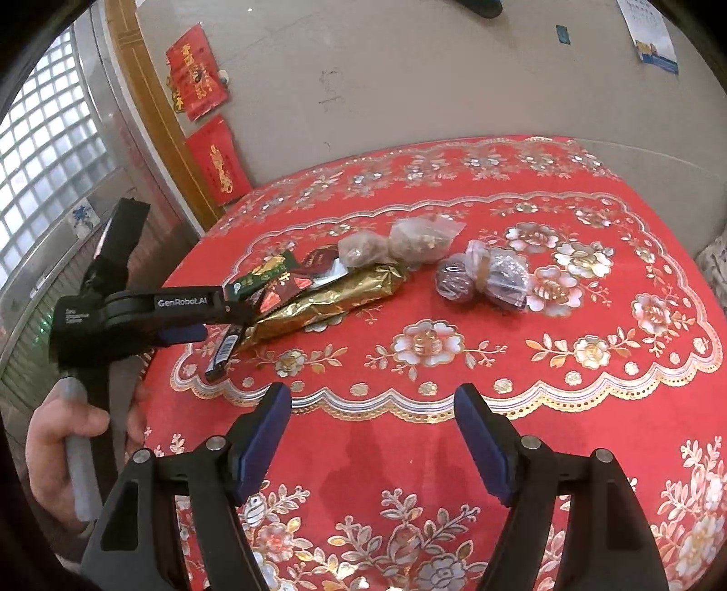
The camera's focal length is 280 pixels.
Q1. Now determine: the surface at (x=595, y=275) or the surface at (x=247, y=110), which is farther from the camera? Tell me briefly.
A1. The surface at (x=247, y=110), by depth.

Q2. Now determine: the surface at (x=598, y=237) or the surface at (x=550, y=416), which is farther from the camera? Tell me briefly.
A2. The surface at (x=598, y=237), by depth.

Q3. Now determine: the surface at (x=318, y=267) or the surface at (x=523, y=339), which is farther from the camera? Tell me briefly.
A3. The surface at (x=318, y=267), by depth.

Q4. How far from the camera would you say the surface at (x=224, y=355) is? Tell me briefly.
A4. Estimated at 0.195 metres.

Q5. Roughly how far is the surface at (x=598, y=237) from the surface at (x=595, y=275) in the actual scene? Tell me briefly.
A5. Best guess: 0.068 metres.

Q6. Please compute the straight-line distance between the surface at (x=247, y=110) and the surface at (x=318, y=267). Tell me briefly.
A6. Close to 0.612 metres.

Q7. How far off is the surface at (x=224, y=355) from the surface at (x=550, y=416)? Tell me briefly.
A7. Approximately 0.234 metres.

